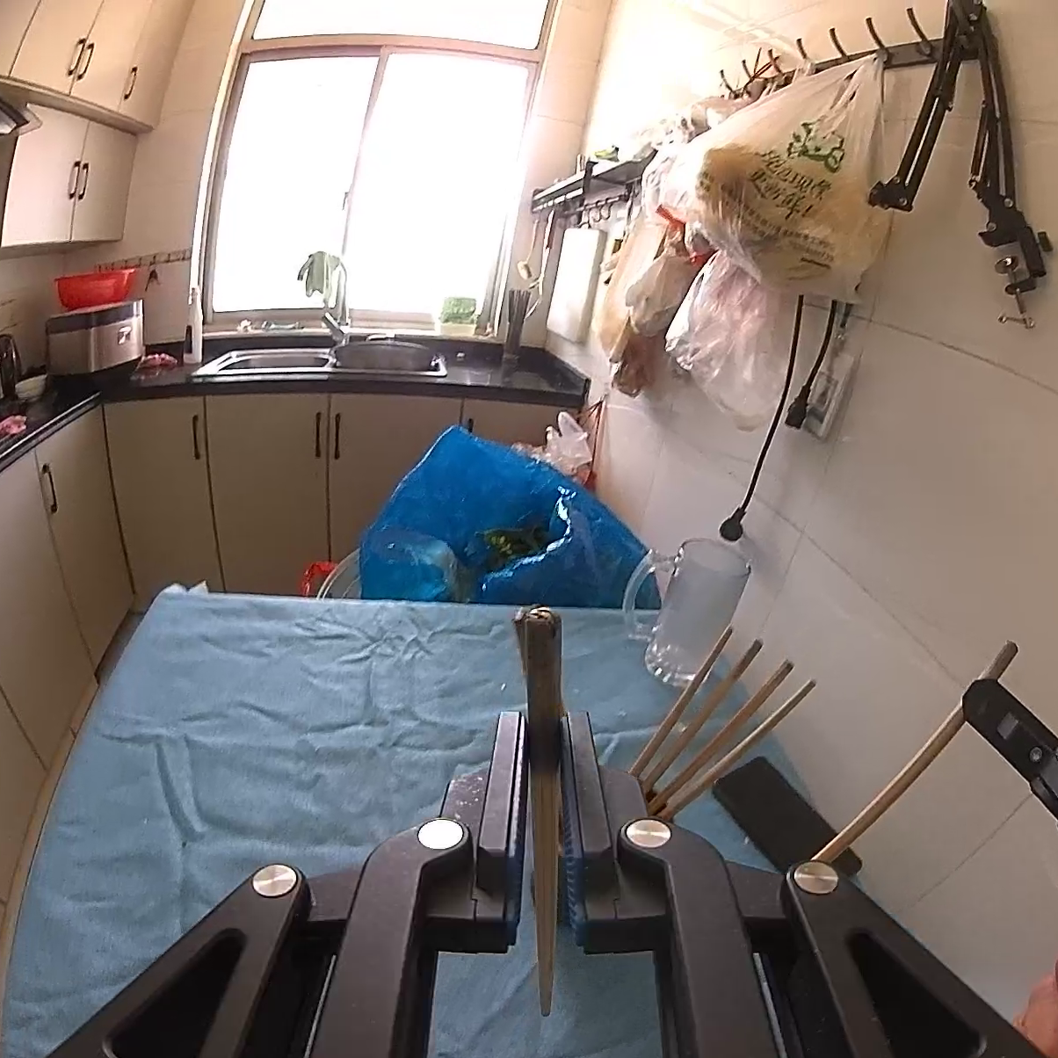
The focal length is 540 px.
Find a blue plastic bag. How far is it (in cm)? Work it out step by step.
Pixel: (468, 489)
Edge pixels: (381, 511), (620, 521)
Span in pixels = √((620 − 381)² + (521 − 511)²) = 239 px
Actual span ≈ 38.5 cm
Depth = focal length × actual span ÷ span in pixels = 540 × 38.5 ÷ 239 = 87.0 cm
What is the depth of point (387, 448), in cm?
142.2
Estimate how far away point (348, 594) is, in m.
0.932
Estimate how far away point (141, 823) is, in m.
0.308
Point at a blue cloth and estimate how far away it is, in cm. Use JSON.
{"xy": [249, 735], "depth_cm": 41.7}
